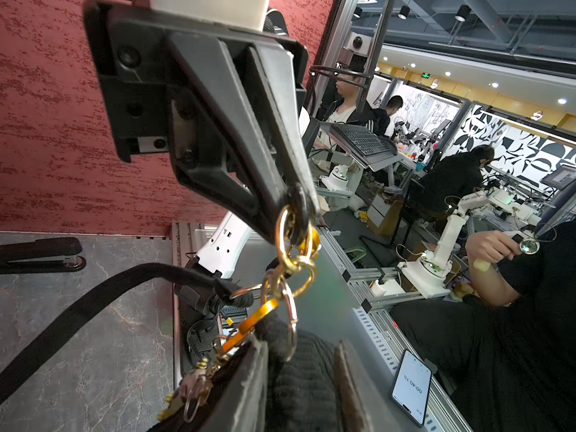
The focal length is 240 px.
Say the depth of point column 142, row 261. 58.4 centimetres
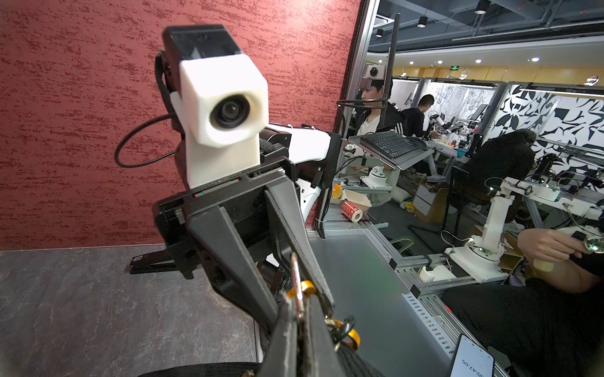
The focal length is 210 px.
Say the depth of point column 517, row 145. 190.0 centimetres
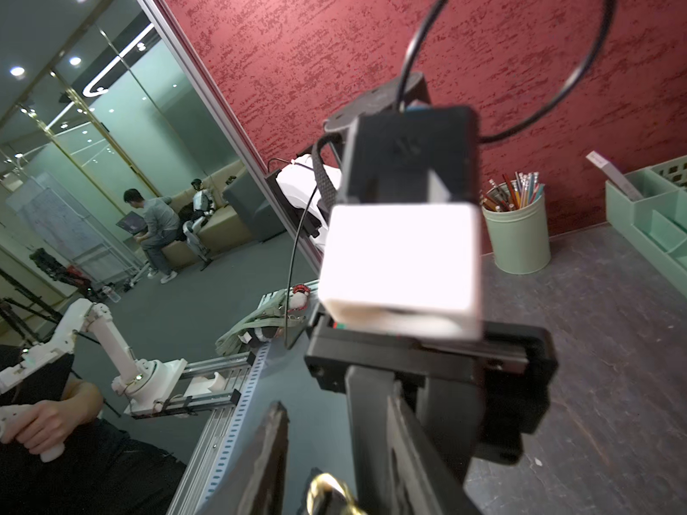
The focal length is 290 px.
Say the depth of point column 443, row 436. 10.0 centimetres
